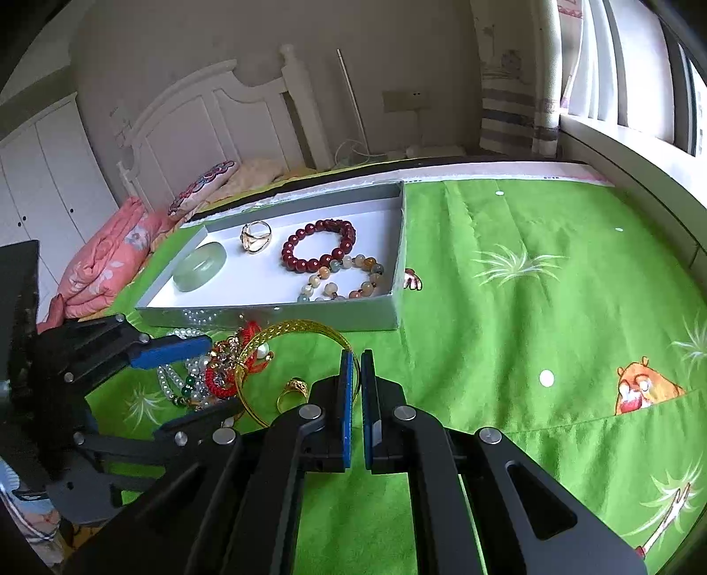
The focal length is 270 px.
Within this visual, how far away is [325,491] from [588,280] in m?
0.22

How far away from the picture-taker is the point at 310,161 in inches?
41.77

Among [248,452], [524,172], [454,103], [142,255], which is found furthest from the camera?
[142,255]

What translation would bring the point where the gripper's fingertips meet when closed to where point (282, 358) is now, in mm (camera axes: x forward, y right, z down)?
(51, -52, 9)

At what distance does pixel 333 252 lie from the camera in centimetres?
23.7

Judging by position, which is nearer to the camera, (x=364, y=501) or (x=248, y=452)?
(x=248, y=452)

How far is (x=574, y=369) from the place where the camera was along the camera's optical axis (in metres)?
0.11

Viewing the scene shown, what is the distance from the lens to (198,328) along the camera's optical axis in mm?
224

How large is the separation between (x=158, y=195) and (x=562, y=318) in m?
1.98

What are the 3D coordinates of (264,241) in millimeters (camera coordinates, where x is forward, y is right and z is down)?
(297, -104, -58)

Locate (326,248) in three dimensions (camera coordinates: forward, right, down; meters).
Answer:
(0.263, -0.029, -0.043)

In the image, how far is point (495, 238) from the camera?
0.698 ft

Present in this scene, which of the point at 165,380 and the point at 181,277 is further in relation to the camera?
the point at 181,277

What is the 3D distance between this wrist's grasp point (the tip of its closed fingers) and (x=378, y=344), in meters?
0.04

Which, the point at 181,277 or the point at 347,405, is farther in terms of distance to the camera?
the point at 181,277

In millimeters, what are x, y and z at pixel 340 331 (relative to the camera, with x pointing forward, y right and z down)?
(182, -10, 26)

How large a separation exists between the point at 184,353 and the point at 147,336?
0.03 m

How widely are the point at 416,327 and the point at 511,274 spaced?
8.6 cm

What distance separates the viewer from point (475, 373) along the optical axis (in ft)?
0.44

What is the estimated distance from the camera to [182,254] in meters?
0.31

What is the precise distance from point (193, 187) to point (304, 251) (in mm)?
924

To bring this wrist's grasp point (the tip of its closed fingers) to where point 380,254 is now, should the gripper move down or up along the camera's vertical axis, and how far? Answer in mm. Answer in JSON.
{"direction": "up", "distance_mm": 69}

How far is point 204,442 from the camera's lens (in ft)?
0.20

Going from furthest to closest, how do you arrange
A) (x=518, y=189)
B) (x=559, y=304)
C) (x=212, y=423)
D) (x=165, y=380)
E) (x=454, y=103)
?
1. (x=454, y=103)
2. (x=518, y=189)
3. (x=165, y=380)
4. (x=559, y=304)
5. (x=212, y=423)

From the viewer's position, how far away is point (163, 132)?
1.02 metres

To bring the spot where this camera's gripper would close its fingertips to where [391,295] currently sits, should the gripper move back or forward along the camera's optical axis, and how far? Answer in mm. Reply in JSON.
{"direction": "forward", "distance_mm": 22}

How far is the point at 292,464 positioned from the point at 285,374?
0.12 m
